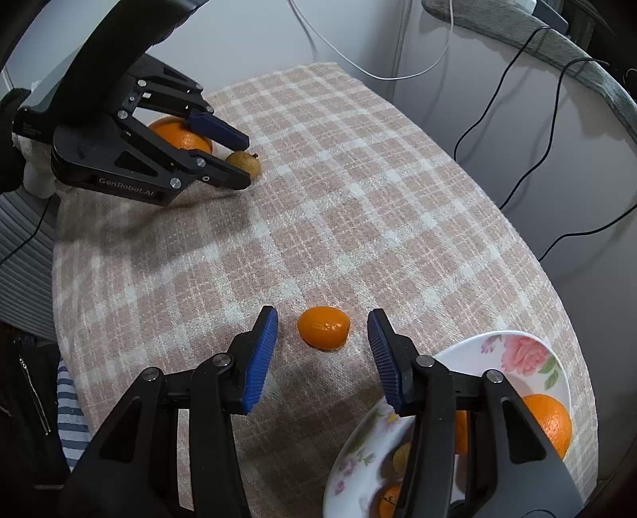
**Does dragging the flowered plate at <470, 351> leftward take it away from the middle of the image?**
no

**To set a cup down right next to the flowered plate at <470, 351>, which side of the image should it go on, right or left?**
right

